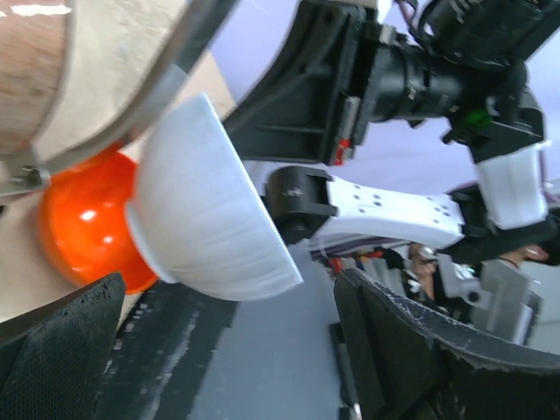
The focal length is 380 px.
Operator: depth from camera for point (325, 28)
Answer in cm.
Robot: Point (325, 28) sits about 22.8 centimetres away.
Operator: Estimate the distance from the camera to point (173, 332). Answer in cm.
Robot: Close to 37.0 centimetres.
Operator: How far away from the viewer does point (214, 364) sit in cm?
Robot: Around 41.6 centimetres.
Operator: So how far away from us is point (479, 373) in this picture in cm?
Robot: That's 6.7 centimetres.
Operator: i need the depth for point (136, 273)
Answer in cm.
Robot: It's 29.2 centimetres away.
Operator: Say how far point (248, 356) is from point (413, 278). Answer in cm.
Robot: That's roughly 110.9 centimetres.
